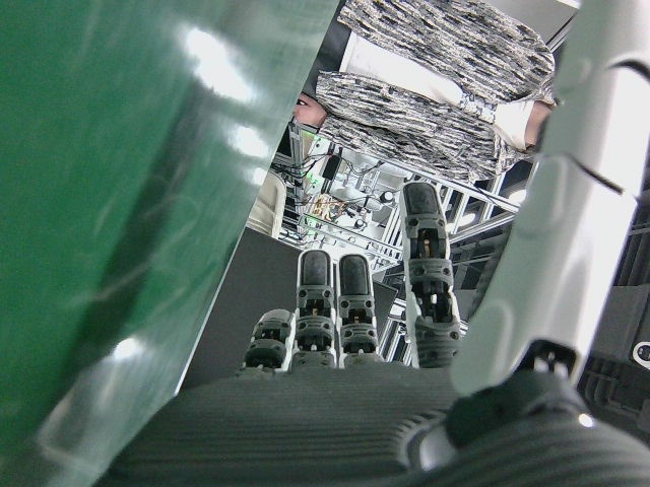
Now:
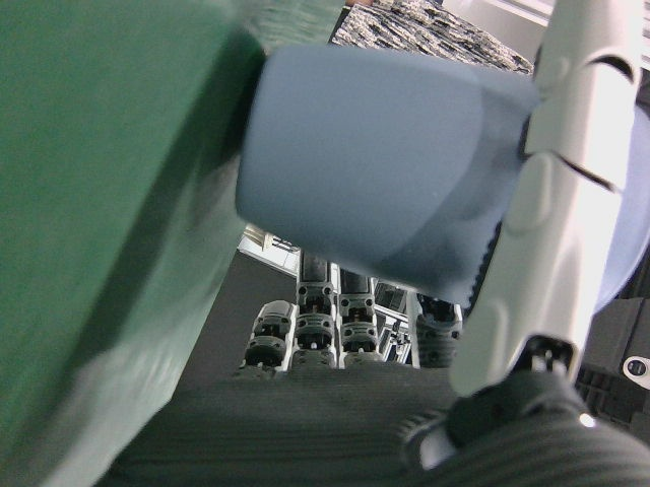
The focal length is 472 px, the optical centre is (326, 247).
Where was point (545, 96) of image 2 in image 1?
moved
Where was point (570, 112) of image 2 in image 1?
moved
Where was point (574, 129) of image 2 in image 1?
moved
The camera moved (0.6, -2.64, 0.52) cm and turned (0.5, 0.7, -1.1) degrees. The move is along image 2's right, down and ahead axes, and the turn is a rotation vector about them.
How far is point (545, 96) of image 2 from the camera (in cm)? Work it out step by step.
Match in image 1: it moved, so can't triangulate
Estimated depth: about 9.7 cm
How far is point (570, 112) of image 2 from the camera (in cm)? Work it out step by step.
Match in image 1: it moved, so can't triangulate
Estimated depth: about 9.0 cm
